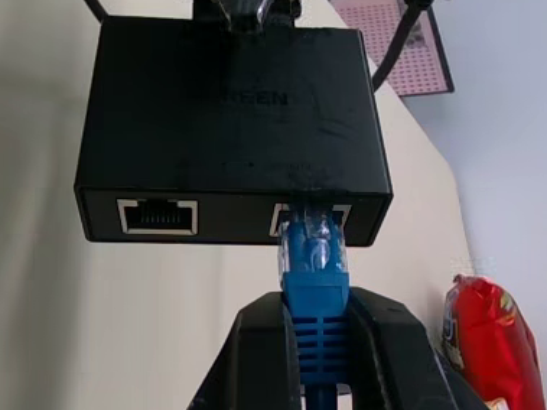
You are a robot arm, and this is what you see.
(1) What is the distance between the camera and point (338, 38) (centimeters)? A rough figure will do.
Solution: Point (338, 38) sits about 15 centimeters away.
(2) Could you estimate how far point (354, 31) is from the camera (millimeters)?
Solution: Around 154 millimeters.
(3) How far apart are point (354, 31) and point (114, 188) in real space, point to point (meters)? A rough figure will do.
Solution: It comes to 0.08 meters.
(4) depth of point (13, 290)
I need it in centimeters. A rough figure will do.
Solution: Approximately 19 centimeters.
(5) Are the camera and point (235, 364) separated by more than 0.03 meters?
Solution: yes
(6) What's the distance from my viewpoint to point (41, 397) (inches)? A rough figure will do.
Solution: Point (41, 397) sits about 7 inches away.
